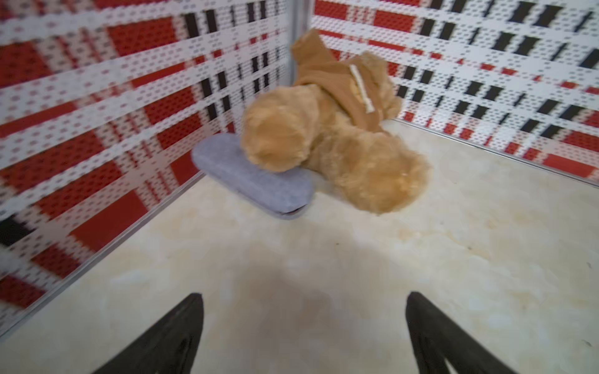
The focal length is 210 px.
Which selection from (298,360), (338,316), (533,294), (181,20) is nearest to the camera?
(298,360)

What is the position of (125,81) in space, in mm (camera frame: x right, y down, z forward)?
(-174, -96, 207)

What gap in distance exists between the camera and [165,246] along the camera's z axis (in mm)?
211

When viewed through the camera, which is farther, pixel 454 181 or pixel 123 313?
pixel 454 181

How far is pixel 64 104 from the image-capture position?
175mm

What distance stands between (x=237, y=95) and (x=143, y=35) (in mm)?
159

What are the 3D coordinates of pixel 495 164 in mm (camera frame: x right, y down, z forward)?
(308, -31, 332)

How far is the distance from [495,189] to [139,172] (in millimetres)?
470

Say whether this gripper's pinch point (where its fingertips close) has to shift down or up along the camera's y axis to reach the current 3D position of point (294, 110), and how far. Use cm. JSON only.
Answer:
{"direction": "up", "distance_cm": 10.3}

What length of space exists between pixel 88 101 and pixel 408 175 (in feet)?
0.923

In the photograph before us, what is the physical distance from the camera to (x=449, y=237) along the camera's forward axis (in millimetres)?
236

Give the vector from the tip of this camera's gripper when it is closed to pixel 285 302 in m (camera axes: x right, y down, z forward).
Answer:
(-0.013, 0.046, 0.087)

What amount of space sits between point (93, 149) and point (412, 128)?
448 mm

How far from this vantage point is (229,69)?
323 mm

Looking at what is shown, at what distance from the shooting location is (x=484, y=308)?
18.9 cm

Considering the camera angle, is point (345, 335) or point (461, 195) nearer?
point (345, 335)

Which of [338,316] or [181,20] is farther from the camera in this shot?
[181,20]

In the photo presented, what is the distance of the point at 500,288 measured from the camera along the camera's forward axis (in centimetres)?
20.2

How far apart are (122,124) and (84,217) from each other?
0.324ft

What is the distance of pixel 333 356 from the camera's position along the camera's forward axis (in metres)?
0.160

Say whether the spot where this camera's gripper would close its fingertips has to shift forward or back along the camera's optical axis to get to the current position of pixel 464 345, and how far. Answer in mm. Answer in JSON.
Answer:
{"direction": "back", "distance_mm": 30}

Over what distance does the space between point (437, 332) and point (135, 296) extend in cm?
22.0

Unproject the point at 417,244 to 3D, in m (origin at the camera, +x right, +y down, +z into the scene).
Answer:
(0.127, 0.061, 0.228)

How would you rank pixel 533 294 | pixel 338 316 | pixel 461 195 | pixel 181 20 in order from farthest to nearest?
pixel 461 195, pixel 181 20, pixel 533 294, pixel 338 316

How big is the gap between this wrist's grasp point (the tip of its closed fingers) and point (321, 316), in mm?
99

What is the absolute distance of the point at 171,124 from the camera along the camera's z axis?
0.269 metres

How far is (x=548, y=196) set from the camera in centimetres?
29.2
